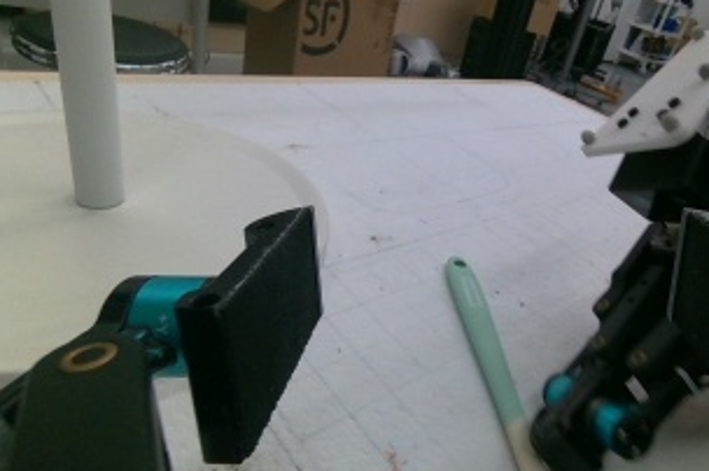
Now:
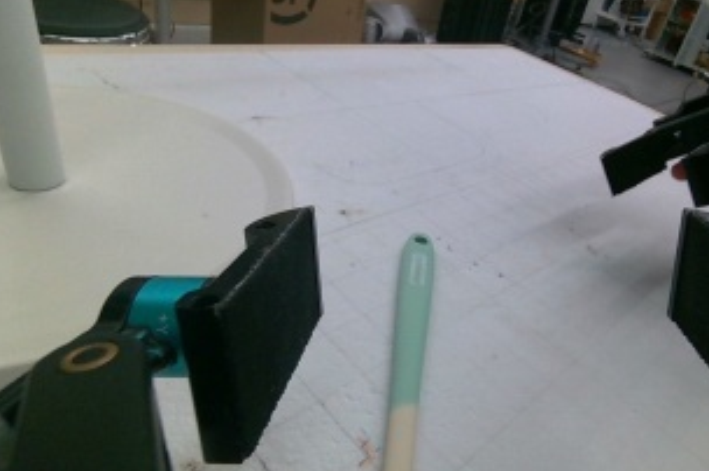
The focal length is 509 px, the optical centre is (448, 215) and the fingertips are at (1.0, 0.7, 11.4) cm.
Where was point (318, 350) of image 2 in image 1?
[349, 367]
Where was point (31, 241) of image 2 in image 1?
[94, 254]
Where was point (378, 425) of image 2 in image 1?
[404, 440]
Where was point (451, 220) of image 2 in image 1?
[475, 250]
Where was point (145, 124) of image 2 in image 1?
[194, 150]
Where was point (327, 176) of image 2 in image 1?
[359, 203]
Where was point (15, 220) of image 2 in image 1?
[79, 235]
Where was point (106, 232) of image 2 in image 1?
[159, 248]
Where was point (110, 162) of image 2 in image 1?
[163, 184]
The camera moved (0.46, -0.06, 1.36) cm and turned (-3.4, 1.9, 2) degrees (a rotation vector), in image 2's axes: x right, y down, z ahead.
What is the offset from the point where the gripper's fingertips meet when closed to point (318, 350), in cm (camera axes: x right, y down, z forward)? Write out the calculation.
In image 1: (349, 367)
Lens distortion: small
Corrected for the turn = (349, 367) rotated by (3.4, -1.9, -2) degrees = (338, 339)
Parallax in x = 338 - 318 = 20 px
Pixels from centre = 338 - 448 = -110 px
Depth = (focal length · move right - pixels from centre · move ahead) / parallax = (509 · 0.46 - (-110) · 1.36) / 20 = (234.14 - (-149.6)) / 20 = 383.74 / 20 = 19.2 cm
Right of the camera = (x - centre x) · depth / focal length = (318 - 448) · 19.2 / 509 = -4.9 cm
Down from the camera = (y - centre y) · depth / focal length = (350 - 215) · 19.2 / 509 = 5.1 cm
Offset = (right, down, depth) - fingertips = (-4.9, 5.1, 19.2) - (1.0, 0.7, 11.4) = (-5.9, 4.4, 7.8) cm
Between the fingers? no
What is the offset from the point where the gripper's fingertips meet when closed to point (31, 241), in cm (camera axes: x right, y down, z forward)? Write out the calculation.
In image 1: (94, 254)
Lens distortion: small
Corrected for the turn = (94, 254) rotated by (3.4, -1.9, -2) degrees = (71, 237)
Parallax in x = 71 - 31 = 40 px
Pixels from centre = 71 - 448 = -377 px
Depth = (focal length · move right - pixels from centre · move ahead) / parallax = (509 · 0.46 - (-377) · 1.36) / 40 = (234.14 - (-512.72)) / 40 = 746.86 / 40 = 18.7 cm
Right of the camera ≈ -15.5 cm
Down from the camera ≈ 0.9 cm
Offset = (right, down, depth) - fingertips = (-15.5, 0.9, 18.7) - (1.0, 0.7, 11.4) = (-16.5, 0.2, 7.3) cm
Between the fingers? no
